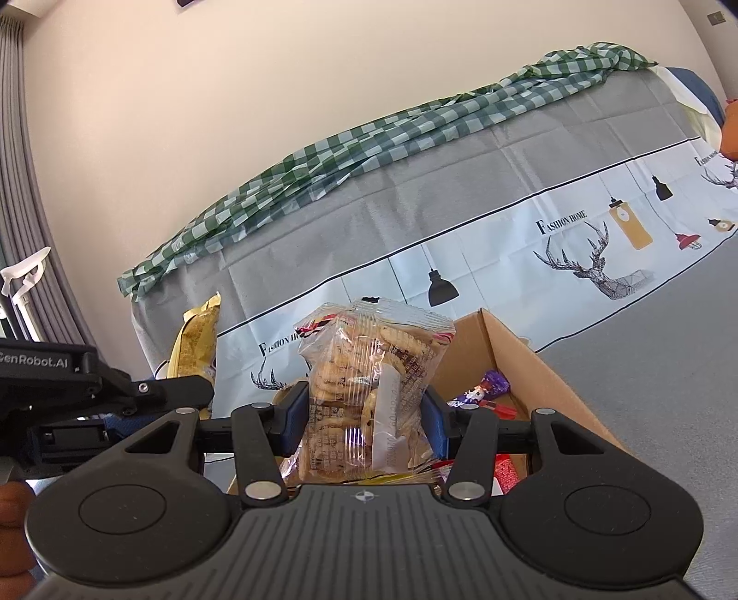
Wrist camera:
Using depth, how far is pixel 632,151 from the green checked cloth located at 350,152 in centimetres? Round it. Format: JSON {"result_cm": 68}
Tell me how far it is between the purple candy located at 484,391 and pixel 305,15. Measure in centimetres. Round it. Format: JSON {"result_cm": 103}
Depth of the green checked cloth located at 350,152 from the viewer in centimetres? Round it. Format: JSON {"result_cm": 65}
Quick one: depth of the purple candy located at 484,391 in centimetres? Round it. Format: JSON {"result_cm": 37}
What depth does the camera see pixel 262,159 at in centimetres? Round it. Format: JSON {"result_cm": 80}
